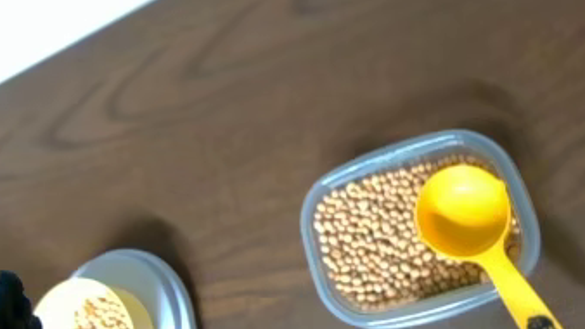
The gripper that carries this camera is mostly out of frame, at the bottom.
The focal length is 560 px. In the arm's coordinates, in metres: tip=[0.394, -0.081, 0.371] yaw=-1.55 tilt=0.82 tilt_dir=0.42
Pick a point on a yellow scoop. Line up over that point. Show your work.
Yellow scoop: at (462, 208)
Going straight down, the gripper lands at: (479, 296)
Gap right in the picture ≈ -0.007 m
Gap up in the picture ≈ 0.060 m
Picture right, in the arm's axes = (cos(yaw), sin(yaw)) = (cos(-1.55), sin(-1.55)) = (0.021, -1.000)
Picture up, in the arm's axes = (-sin(yaw), cos(yaw)) = (1.000, 0.021)
Move = gap right × picture right + gap up × picture up = -0.007 × (0.021, -1.000) + 0.060 × (1.000, 0.021) = (0.060, 0.008) m
Goal = tip + move = (0.394, -0.081) + (0.060, 0.008) = (0.454, -0.073) m
Distance to move = √(0.060² + 0.008²) = 0.061 m
Lined up before moving (within 0.02 m)? 0.061 ≥ 0.02, so no
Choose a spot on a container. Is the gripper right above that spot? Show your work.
Container: at (450, 142)
Going straight down, the gripper lands at: (479, 296)
Gap right in the picture ≈ -0.010 m
Gap up in the picture ≈ 0.105 m
Picture right, in the arm's axes = (cos(yaw), sin(yaw)) = (cos(-1.55), sin(-1.55)) = (0.021, -1.000)
Picture up, in the arm's axes = (-sin(yaw), cos(yaw)) = (1.000, 0.021)
Move = gap right × picture right + gap up × picture up = -0.010 × (0.021, -1.000) + 0.105 × (1.000, 0.021) = (0.105, 0.012) m
Goal = tip + move = (0.394, -0.081) + (0.105, 0.012) = (0.499, -0.069) m
Distance to move = √(0.105² + 0.012²) = 0.106 m
Lined up (within 0.02 m)? 0.106 ≥ 0.02, so no
